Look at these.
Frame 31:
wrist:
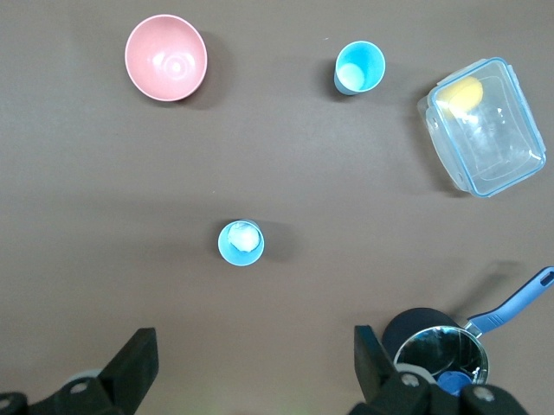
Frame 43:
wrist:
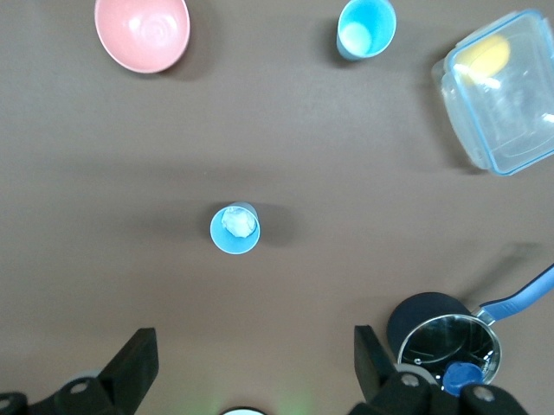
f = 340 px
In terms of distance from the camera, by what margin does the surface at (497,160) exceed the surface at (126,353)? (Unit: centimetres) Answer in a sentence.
The difference in camera distance, the surface at (497,160) minus the surface at (126,353), is 38.3 centimeters.
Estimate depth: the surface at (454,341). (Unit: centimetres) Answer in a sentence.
In this image, the depth of the surface at (454,341) is roughly 58.2 centimeters.
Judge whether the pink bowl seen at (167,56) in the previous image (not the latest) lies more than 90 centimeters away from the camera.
no
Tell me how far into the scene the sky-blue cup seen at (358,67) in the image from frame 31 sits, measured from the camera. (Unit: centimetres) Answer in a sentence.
The distance between the lens and the sky-blue cup seen at (358,67) in the image from frame 31 is 58.9 centimeters.
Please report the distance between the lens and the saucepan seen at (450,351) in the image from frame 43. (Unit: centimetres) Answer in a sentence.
The camera is separated from the saucepan seen at (450,351) in the image from frame 43 by 59.1 centimeters.
